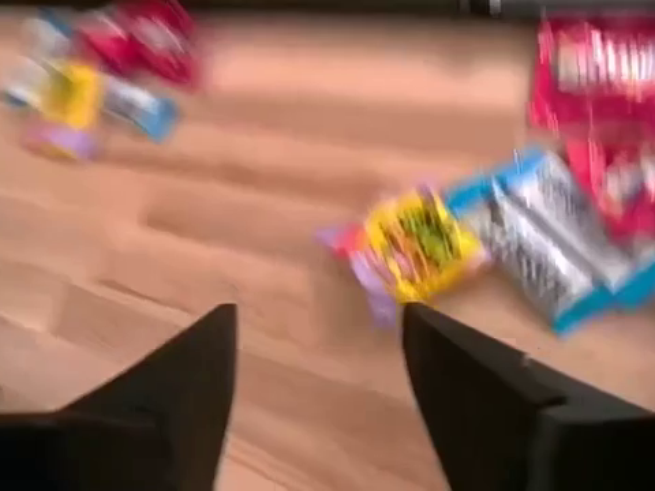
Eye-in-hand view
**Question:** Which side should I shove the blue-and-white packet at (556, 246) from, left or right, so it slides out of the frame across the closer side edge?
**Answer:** left

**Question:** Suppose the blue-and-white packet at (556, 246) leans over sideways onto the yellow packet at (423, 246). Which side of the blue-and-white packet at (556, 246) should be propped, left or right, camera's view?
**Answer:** left

